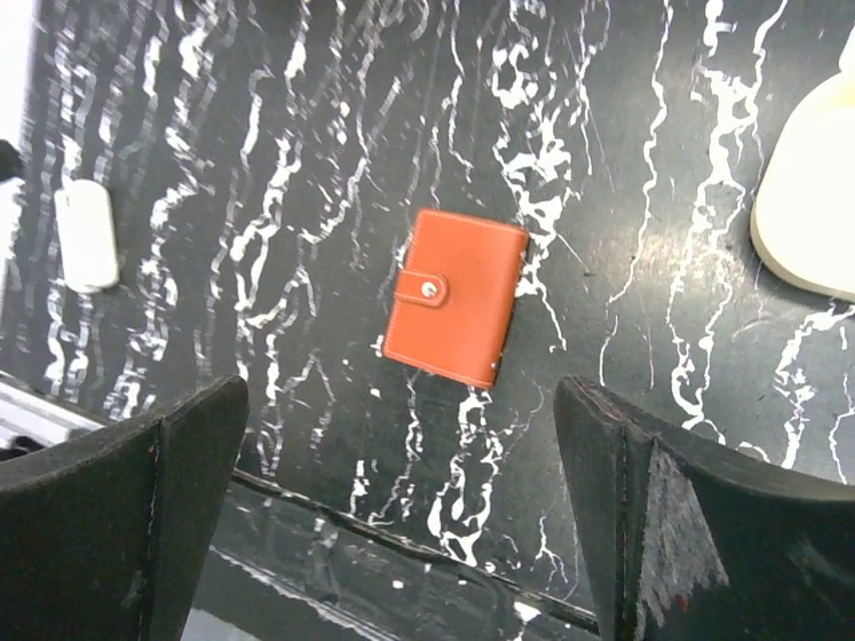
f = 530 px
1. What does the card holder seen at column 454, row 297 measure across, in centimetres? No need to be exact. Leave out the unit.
8
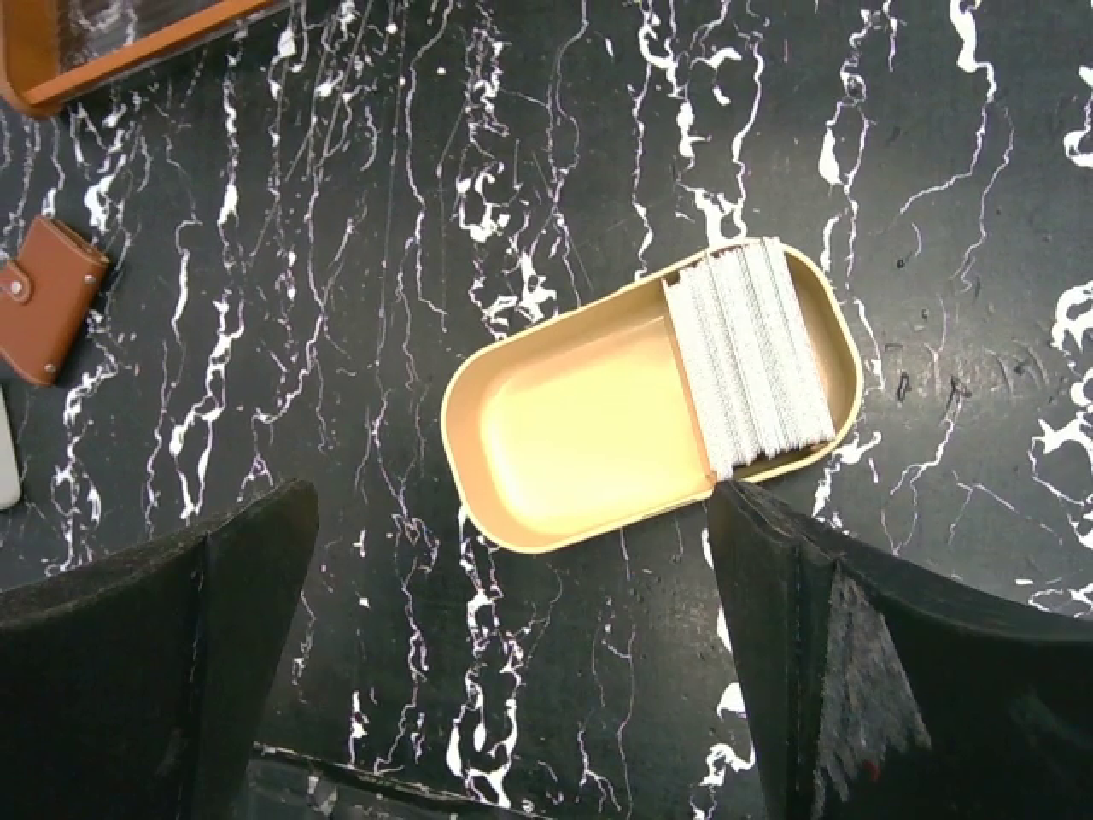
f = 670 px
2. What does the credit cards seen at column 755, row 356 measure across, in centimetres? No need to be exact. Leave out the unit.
5
